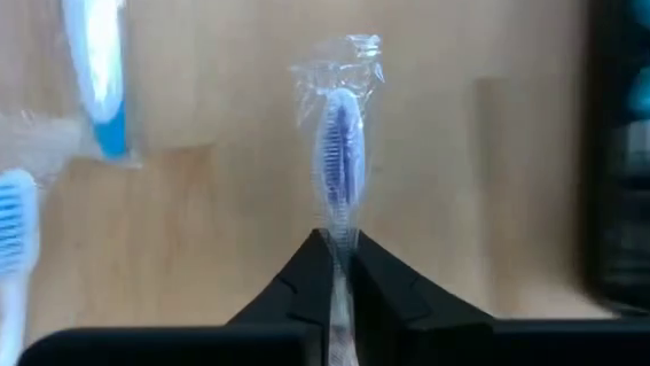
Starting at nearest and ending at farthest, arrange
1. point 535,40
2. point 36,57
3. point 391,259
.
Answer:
point 391,259
point 36,57
point 535,40

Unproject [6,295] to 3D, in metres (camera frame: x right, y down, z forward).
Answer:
(-0.101, 0.036, 0.113)

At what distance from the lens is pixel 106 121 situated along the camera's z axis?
11.4cm

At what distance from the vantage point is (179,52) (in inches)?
4.59

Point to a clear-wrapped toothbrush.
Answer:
[342, 154]

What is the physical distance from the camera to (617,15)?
0.411 feet

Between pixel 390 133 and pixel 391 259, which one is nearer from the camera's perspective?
pixel 391 259

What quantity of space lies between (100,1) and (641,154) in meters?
0.178

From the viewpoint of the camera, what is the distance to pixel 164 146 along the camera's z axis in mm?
118

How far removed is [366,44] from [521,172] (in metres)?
0.071

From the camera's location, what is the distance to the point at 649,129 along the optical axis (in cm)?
12.3

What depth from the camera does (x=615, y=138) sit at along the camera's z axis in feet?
0.417

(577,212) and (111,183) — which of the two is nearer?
(111,183)

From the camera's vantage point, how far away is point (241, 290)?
0.125 metres

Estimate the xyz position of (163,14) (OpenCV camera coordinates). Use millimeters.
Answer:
(-51, -53, 115)

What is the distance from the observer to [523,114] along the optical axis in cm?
13.4

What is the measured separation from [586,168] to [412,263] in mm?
69
